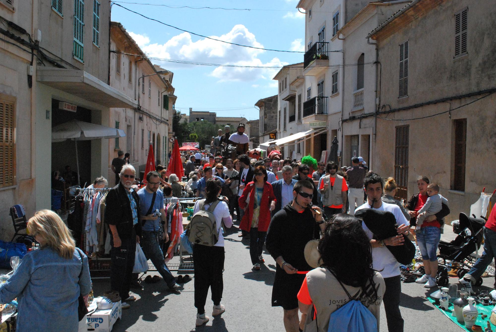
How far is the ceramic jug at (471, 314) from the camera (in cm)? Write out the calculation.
Edges: (467, 298), (473, 325)
Physical span ≈ 33.8 cm
Span in pixels = √((473 − 467)² + (325 − 298)²) = 28 px
Focal length ≈ 400 px
Distance = focal length × physical span / span in pixels = 400 × 33.8 / 28 = 482.9 cm
